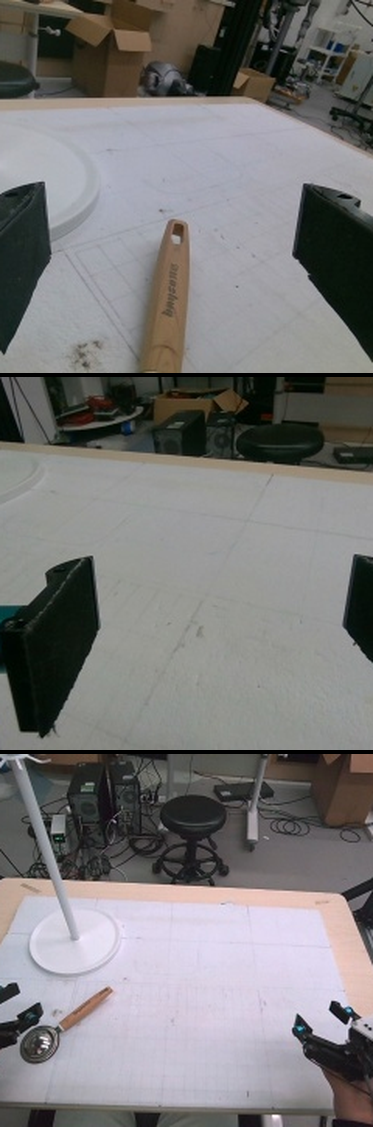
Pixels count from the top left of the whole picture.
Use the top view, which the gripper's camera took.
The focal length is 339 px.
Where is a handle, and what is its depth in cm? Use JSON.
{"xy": [167, 299], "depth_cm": 19.9}
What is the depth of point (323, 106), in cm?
394.6
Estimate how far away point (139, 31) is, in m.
2.185
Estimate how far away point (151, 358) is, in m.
0.172
